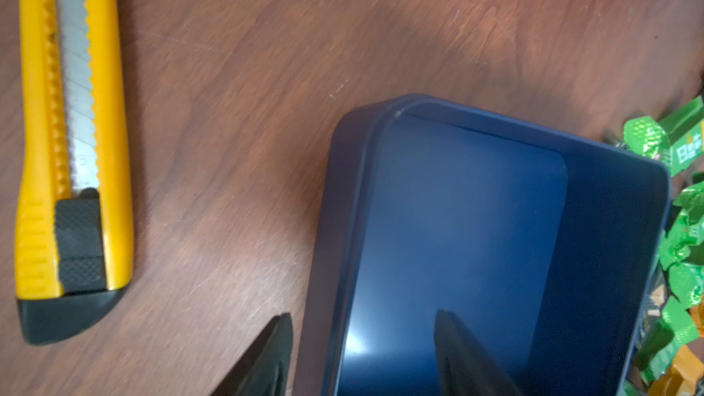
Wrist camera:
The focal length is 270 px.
Distance from the fingertips to the green packet at (671, 140): 283 mm.
